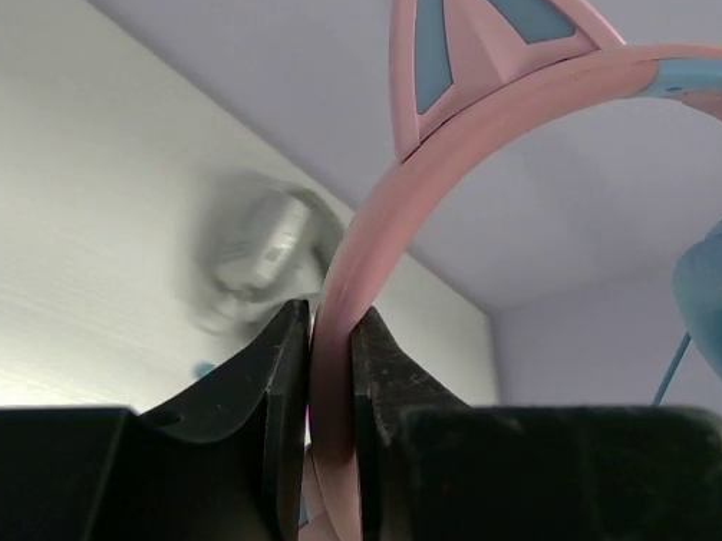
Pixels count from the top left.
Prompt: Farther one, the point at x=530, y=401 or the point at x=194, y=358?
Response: The point at x=530, y=401.

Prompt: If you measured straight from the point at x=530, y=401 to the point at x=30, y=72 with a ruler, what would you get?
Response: 82.8 centimeters.

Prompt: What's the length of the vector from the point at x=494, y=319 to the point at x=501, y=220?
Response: 28.9 centimeters.

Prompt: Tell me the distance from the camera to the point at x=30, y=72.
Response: 43.7 centimeters.

